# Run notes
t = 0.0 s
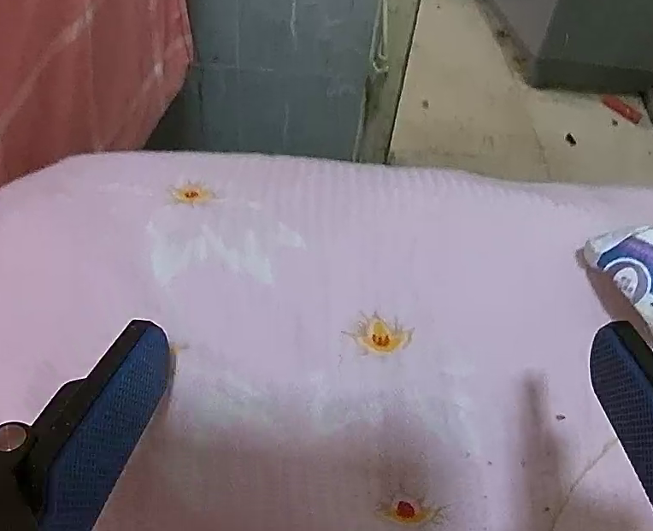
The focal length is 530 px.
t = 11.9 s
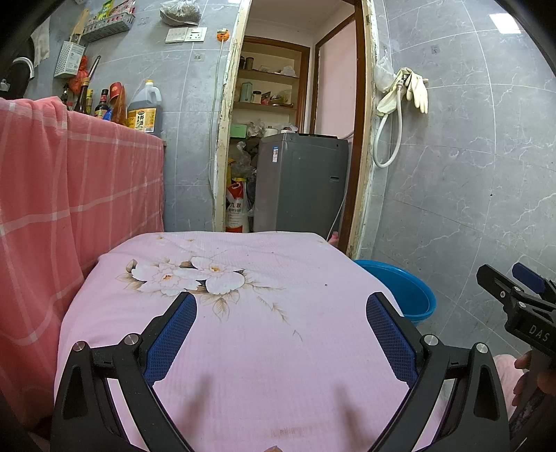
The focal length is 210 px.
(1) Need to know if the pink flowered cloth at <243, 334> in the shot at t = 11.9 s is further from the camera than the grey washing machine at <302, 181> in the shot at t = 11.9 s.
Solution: Nope
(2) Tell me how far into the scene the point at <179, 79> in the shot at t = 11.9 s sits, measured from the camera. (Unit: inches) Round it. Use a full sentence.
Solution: Along the camera's viewing axis, the point at <179, 79> in the shot at t = 11.9 s is 24 inches out.
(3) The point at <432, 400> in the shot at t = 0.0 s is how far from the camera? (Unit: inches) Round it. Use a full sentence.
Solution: The range from the camera to the point at <432, 400> in the shot at t = 0.0 s is 5 inches.
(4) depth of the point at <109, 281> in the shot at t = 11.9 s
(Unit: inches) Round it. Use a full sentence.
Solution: The point at <109, 281> in the shot at t = 11.9 s is at a depth of 9 inches.
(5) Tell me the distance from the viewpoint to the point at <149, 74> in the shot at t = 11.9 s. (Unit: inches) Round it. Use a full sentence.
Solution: The distance from the camera to the point at <149, 74> in the shot at t = 11.9 s is 22 inches.
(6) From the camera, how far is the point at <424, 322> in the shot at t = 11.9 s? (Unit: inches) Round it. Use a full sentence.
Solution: The depth of the point at <424, 322> in the shot at t = 11.9 s is 29 inches.
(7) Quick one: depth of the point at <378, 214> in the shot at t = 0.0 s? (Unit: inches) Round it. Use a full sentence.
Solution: The depth at the point at <378, 214> in the shot at t = 0.0 s is 7 inches.
